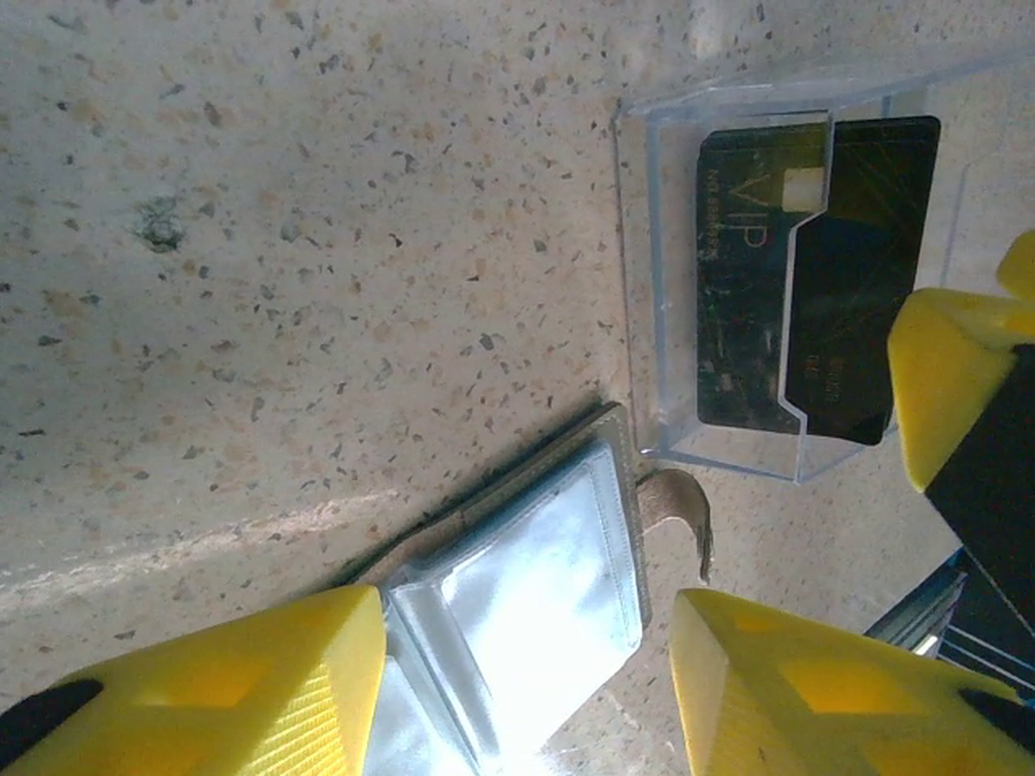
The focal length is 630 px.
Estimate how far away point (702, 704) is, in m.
0.08
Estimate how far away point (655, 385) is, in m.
0.20
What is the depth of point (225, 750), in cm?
5.2
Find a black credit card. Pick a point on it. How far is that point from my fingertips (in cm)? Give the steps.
Where the fingertips would meet: pixel (526, 618), depth ~ 9.3 cm
Black credit card: pixel (760, 177), depth ~ 16.3 cm
Forward = object depth - fingertip depth = 16.3 - 9.3 = 7.0 cm
Right of the fingertips ~ 6.2 cm
Down from the fingertips ~ -8.9 cm
Straight-line distance = sqrt(forward**2 + right**2 + down**2) = sqrt(7.0**2 + 6.2**2 + (-8.9)**2) = 12.9 cm
